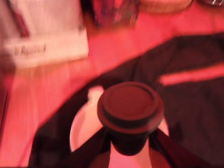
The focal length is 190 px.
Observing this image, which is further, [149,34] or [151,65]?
[149,34]

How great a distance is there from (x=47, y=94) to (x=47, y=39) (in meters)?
0.081

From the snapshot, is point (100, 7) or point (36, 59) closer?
point (36, 59)

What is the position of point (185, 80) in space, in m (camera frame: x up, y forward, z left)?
(0.006, 0.304, -0.117)

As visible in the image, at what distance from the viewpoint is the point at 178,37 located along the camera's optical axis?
1.064 ft

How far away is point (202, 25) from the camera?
0.407m

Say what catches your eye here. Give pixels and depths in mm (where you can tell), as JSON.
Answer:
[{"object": "cup", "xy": [81, 129], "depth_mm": 173}, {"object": "dark grey-brown coffee capsule", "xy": [130, 114]}]

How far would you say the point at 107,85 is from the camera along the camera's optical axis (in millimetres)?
269

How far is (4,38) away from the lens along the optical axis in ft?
0.961

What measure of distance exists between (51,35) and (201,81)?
23.8 centimetres

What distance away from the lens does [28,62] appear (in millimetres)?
320

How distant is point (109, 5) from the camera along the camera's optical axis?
1.185ft

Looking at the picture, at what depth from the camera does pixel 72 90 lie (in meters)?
0.294

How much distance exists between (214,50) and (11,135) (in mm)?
332

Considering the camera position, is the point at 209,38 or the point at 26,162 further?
the point at 209,38

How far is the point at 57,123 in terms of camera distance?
23.2 cm

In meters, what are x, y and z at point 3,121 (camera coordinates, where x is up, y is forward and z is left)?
(-0.050, 0.261, 0.141)

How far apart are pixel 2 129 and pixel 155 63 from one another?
23.1 centimetres
